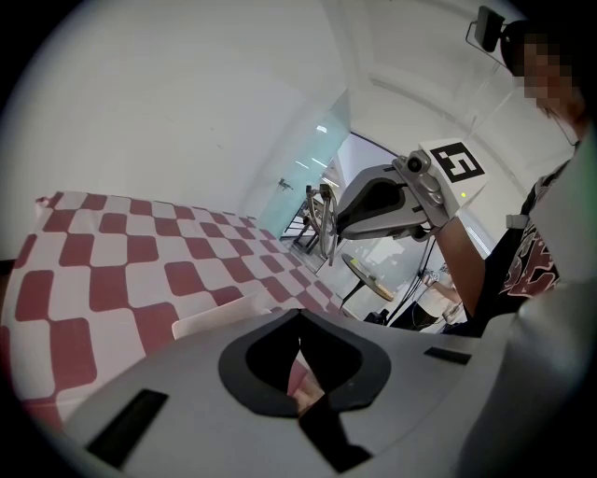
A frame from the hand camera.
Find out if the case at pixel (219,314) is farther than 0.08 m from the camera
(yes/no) Yes
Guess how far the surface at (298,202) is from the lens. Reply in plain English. In this image, the depth of the surface at (298,202) is roughly 2.14 m.
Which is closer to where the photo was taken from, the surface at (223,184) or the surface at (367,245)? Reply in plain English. Looking at the surface at (223,184) and the surface at (367,245), the camera sits closer to the surface at (223,184).
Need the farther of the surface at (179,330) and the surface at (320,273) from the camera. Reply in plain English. For the surface at (179,330) versus the surface at (320,273), the deeper object is the surface at (320,273).
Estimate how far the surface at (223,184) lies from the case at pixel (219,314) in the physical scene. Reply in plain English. Measured point to point, the case at pixel (219,314) and the surface at (223,184) are 1.19 m apart.
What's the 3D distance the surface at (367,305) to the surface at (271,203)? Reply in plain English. Taking depth into account, the surface at (367,305) and the surface at (271,203) are 2.25 m apart.
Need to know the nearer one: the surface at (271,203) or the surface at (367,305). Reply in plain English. Comparing the surface at (271,203) and the surface at (367,305), the smaller distance from the camera belongs to the surface at (271,203).
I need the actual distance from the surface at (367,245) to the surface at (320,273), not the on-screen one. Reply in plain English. Going straight from the surface at (367,245) to the surface at (320,273) covers 0.92 m.
